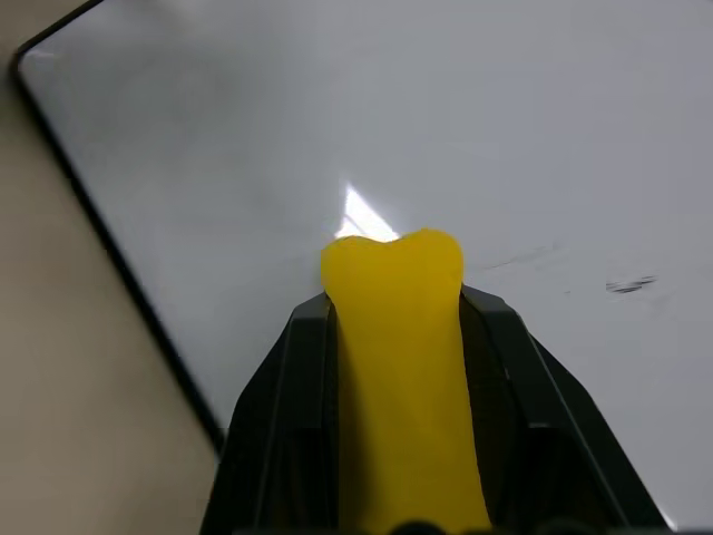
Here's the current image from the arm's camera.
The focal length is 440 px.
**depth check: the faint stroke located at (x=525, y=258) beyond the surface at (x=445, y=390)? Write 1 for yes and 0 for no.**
1

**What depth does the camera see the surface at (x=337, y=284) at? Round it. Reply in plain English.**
It's 9 cm away.

